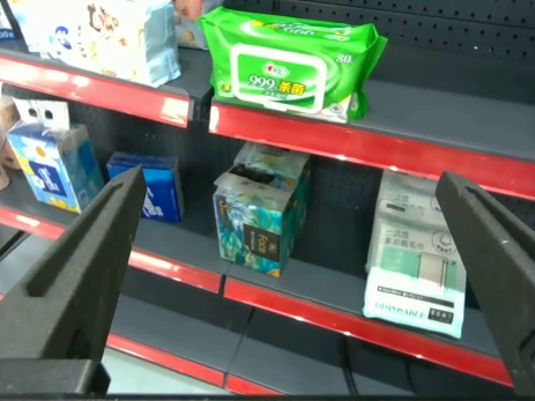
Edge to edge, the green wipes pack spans 10.9 cm.
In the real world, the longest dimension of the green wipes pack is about 18.7 cm.
